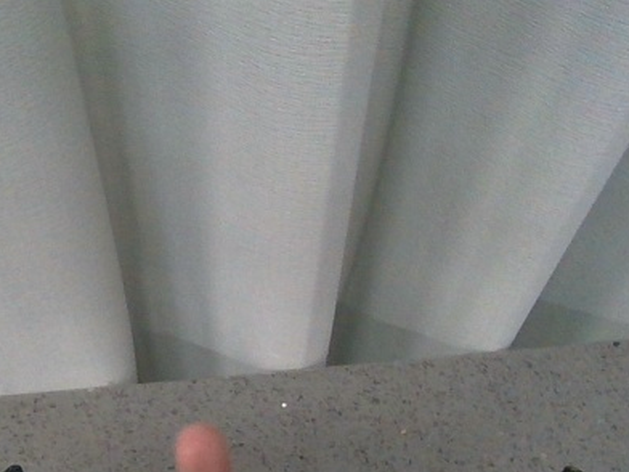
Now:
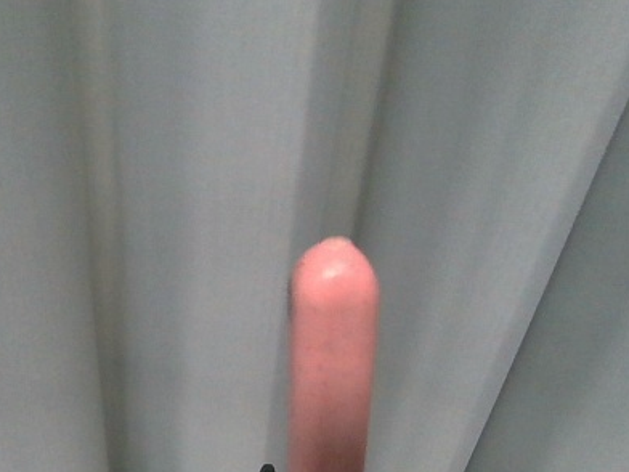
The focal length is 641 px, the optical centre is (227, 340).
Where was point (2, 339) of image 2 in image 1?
out of view
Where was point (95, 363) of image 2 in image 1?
[78, 92]
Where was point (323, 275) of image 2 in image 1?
moved
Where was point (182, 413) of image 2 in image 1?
[207, 163]
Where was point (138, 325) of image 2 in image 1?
[133, 29]
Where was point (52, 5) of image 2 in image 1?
out of view
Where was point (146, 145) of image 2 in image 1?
out of view
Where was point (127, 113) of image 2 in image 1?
out of view
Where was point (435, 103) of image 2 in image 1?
out of view
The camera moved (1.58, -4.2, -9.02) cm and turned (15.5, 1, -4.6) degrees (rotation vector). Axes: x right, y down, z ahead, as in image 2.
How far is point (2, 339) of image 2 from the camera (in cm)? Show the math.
Same point in image 1: out of view, so can't triangulate
Depth by eye ≈ 28.9 cm
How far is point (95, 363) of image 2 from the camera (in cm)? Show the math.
Same point in image 1: (78, 92)
Lens distortion: small
Without the rotation = (78, 92) rotated by (-15.5, -1, 4.6) degrees = (89, 265)
Parallax in y = 265 - 363 = -98 px
Pixels from centre = 265 - 340 = -75 px
Depth = (focal length * move down - pixels from centre * move ahead) / parallax = (641 * (-4.2) - (-75) * (-9.02)) / (-98) = (-2692.2 - 676.5) / (-98) = -3368.7 / (-98) = 34.4 cm
